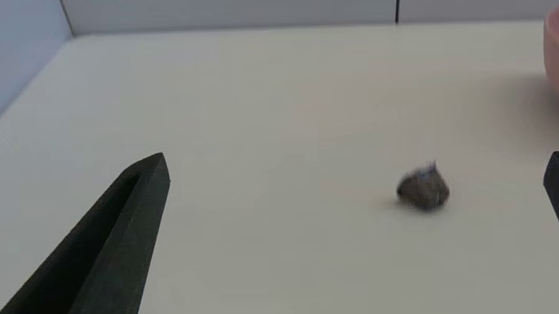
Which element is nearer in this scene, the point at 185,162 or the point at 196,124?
the point at 185,162

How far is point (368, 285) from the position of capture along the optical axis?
0.996ft

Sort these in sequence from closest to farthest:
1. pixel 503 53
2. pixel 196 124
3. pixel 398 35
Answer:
pixel 196 124 → pixel 503 53 → pixel 398 35

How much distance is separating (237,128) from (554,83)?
0.279 meters

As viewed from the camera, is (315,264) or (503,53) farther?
(503,53)

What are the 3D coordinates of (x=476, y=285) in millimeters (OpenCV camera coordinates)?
(122, 80, 295)

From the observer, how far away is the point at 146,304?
0.311 metres

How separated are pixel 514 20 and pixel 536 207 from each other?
33.8cm

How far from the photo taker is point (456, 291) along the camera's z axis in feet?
0.961

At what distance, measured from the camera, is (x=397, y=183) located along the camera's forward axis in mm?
379

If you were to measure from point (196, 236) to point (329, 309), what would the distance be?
112mm

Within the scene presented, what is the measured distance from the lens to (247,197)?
0.382m

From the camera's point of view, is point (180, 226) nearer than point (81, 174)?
Yes

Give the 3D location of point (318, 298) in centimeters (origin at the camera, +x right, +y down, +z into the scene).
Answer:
(2.4, 8.7, 30.1)

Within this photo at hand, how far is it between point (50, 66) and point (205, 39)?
0.176 metres

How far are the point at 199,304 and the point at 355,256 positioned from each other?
0.340ft

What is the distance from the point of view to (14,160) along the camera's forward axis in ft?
1.474

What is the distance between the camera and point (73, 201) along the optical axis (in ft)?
1.307

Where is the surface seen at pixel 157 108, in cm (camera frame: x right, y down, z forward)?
(-11.6, -4.5, 49.9)

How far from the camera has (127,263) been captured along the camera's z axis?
0.312 ft

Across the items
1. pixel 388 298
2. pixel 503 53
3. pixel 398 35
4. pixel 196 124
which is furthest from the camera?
pixel 398 35

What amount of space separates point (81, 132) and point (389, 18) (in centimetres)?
36.9

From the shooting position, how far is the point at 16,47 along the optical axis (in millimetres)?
540
